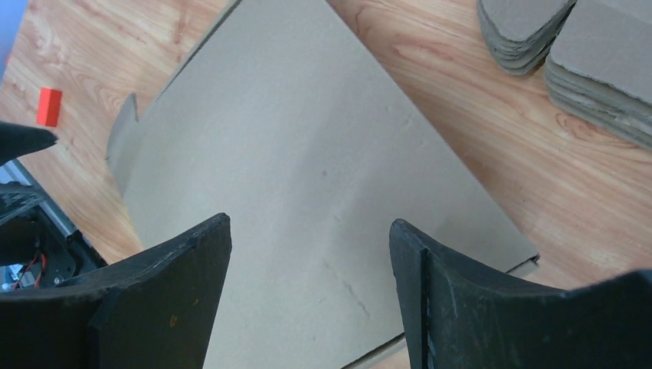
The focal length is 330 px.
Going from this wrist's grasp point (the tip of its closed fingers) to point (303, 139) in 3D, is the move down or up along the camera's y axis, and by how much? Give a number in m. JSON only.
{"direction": "up", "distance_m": 0.046}

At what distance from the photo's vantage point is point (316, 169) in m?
0.214

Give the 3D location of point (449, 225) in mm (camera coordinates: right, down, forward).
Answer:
(70, 24, 181)

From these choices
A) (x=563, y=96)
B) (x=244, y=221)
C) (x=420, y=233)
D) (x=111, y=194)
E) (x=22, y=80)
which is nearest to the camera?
(x=420, y=233)

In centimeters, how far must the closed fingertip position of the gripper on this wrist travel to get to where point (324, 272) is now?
7.3

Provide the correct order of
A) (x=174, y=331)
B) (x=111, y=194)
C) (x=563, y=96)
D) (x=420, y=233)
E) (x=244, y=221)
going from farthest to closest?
(x=111, y=194) → (x=244, y=221) → (x=563, y=96) → (x=420, y=233) → (x=174, y=331)

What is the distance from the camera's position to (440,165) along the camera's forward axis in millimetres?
184

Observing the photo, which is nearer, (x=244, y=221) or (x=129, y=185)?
(x=244, y=221)

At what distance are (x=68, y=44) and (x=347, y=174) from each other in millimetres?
469

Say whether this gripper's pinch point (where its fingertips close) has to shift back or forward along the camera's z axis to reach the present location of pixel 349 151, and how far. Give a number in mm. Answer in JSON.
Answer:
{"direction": "forward", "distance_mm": 56}

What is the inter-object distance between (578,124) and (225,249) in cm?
22.6

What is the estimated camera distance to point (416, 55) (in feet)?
0.826

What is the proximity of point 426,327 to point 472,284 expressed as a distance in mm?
30

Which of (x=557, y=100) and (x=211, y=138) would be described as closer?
(x=557, y=100)

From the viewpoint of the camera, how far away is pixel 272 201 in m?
0.227

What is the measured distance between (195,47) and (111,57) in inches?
8.68

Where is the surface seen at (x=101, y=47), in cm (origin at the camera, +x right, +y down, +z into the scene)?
(-28.0, -17.1, 41.3)

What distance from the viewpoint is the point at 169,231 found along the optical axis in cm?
26.7

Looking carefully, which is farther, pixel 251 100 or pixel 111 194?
pixel 111 194

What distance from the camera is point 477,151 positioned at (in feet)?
0.763

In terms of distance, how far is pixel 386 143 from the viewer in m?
0.197

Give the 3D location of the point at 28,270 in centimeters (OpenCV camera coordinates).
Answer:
(-40.8, 12.3, 45.2)

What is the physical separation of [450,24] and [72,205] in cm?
48.5

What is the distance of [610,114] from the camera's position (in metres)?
0.179

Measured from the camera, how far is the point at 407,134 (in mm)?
192

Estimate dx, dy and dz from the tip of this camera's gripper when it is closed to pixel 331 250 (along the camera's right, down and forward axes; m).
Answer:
(0.012, 0.025, 0.059)

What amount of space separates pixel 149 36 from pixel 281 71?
0.245 metres
